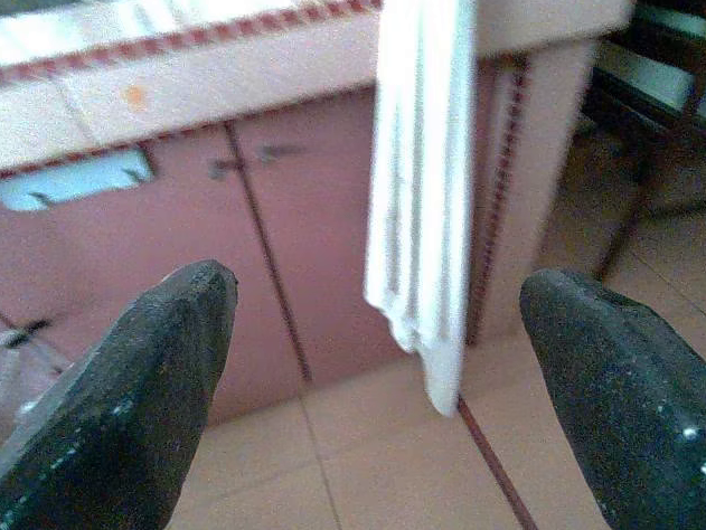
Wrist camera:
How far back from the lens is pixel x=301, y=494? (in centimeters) 84.1 cm.
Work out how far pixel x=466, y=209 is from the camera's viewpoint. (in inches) 21.1 in.
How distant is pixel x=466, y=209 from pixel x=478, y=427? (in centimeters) 51.7 cm.
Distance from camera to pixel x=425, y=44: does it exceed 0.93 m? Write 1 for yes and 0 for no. 0
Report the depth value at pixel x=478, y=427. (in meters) 0.875 m.
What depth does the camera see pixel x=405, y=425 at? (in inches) 35.0 in.
